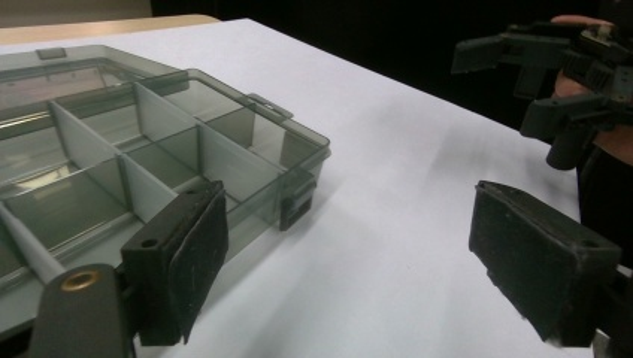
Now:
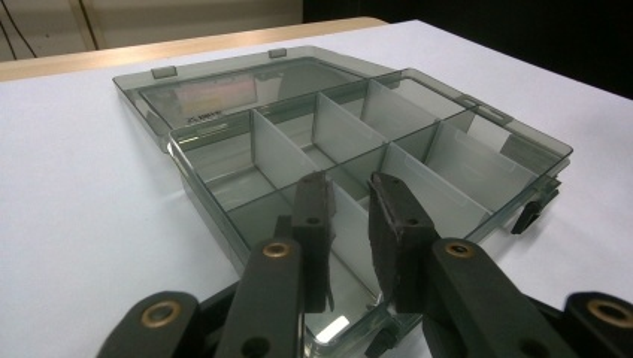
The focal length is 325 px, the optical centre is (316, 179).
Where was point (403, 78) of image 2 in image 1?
[188, 79]
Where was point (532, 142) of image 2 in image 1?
[300, 137]
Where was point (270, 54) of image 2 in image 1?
[40, 55]
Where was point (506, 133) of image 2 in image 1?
[282, 130]
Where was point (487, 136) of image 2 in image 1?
[268, 134]
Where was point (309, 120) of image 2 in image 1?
[53, 134]
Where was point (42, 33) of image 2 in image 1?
out of view
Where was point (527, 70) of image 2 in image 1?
[343, 67]
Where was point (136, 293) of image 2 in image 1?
out of view
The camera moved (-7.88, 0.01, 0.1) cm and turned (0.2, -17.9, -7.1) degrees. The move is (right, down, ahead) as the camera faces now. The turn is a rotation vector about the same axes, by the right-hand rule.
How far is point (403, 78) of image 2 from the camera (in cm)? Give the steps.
In image 1: (188, 79)
Lens distortion: small
Corrected for the turn = (188, 79) rotated by (-0.2, 17.9, 7.1) degrees = (308, 78)
Parallax in x = 308 - 403 = -95 px
Pixels from centre = 308 - 316 = -8 px
Depth = (focal length · move right - pixels from centre · move ahead) / parallax = (325 · (-7.88) - (-8) · 0.1) / (-95) = (-2561 - (-0.8)) / (-95) = -2560.2 / (-95) = 26.9 cm
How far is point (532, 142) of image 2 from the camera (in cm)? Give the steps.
In image 1: (300, 137)
Lens distortion: small
Corrected for the turn = (300, 137) rotated by (-0.2, 17.9, 7.1) degrees = (409, 141)
Parallax in x = 409 - 532 = -123 px
Pixels from centre = 409 - 316 = 93 px
Depth = (focal length · move right - pixels from centre · move ahead) / parallax = (325 · (-7.88) - 93 · 0.1) / (-123) = (-2561 - 9.3) / (-123) = -2570.3 / (-123) = 20.9 cm
